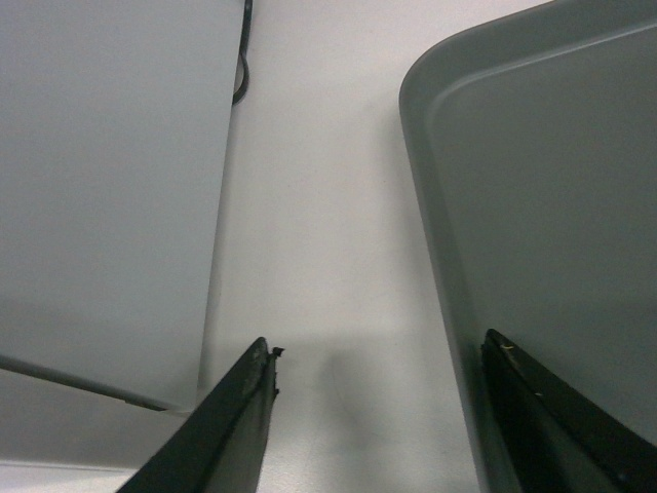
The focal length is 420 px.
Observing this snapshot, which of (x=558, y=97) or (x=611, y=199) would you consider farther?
(x=558, y=97)

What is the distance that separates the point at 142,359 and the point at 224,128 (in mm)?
105

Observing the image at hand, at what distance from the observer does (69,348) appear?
8.6 cm

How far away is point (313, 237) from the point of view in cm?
15.3

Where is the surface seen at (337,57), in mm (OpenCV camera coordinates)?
(3, -100, 211)

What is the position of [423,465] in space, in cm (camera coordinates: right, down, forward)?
(2.3, 5.4, 10.3)

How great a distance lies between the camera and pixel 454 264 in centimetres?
12.1

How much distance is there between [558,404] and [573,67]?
130 mm

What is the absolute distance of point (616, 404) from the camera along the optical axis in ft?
0.304

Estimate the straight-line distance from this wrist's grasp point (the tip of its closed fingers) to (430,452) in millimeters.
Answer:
34

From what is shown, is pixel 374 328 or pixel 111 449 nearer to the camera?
pixel 111 449

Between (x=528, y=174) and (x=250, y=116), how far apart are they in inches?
5.35

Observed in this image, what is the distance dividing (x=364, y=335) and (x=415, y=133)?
0.074 meters

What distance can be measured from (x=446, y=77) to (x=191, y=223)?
10.9cm

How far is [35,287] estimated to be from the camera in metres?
0.086

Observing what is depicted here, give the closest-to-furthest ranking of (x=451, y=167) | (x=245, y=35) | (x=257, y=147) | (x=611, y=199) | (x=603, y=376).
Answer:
(x=603, y=376) < (x=611, y=199) < (x=451, y=167) < (x=257, y=147) < (x=245, y=35)

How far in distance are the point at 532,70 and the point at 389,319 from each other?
110mm

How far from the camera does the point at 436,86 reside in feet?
0.516

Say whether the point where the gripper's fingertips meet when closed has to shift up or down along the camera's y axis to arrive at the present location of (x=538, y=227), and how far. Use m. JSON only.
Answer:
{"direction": "up", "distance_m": 0.030}

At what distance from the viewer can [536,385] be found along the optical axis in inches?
3.06

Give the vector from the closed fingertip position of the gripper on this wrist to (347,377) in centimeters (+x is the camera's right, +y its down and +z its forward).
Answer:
(-0.4, 1.5, 2.1)

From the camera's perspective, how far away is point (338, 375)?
0.401 feet

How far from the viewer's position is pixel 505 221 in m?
0.126

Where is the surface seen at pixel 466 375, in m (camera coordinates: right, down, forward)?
(0.032, 0.029, 0.097)

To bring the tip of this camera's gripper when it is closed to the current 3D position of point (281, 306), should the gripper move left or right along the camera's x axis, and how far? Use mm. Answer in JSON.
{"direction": "left", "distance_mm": 26}

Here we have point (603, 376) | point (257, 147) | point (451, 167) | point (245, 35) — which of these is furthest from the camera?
point (245, 35)
